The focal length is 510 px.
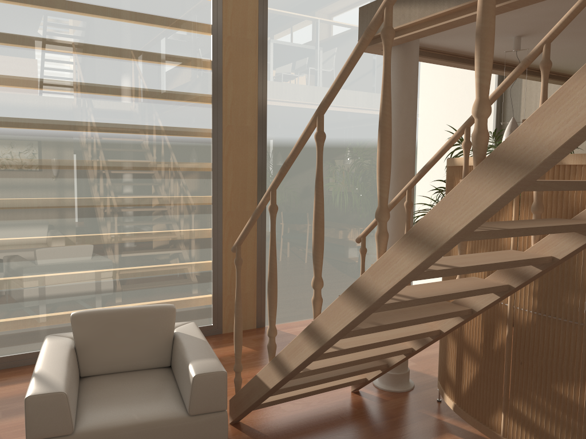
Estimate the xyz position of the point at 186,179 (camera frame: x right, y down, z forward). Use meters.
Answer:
(-0.95, -0.35, 4.52)

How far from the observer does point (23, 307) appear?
3.94m

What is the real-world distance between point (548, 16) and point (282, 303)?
339 cm

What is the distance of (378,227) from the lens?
1861 mm

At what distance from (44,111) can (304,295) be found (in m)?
2.95

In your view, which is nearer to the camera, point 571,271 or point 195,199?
point 571,271

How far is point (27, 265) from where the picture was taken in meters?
3.93

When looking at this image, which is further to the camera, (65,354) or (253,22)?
(253,22)

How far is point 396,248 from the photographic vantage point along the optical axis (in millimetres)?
1761

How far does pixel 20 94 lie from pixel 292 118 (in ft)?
7.80

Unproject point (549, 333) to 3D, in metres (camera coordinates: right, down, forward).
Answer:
(1.24, 0.55, 2.46)

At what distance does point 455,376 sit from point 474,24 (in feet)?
7.20

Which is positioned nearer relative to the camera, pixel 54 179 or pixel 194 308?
pixel 54 179

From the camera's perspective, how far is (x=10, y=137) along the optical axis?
380 centimetres

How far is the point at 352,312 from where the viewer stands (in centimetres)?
199

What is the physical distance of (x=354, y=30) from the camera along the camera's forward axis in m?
5.32

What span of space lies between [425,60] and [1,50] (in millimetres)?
3151

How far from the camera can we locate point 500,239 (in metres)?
2.69

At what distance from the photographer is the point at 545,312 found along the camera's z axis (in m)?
2.48

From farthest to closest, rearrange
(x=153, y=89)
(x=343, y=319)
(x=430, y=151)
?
(x=430, y=151), (x=153, y=89), (x=343, y=319)

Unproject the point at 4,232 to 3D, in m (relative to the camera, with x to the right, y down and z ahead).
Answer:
(-2.18, 0.10, 3.83)

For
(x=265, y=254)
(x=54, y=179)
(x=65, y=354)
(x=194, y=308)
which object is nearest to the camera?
(x=65, y=354)

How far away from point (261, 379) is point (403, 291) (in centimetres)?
95
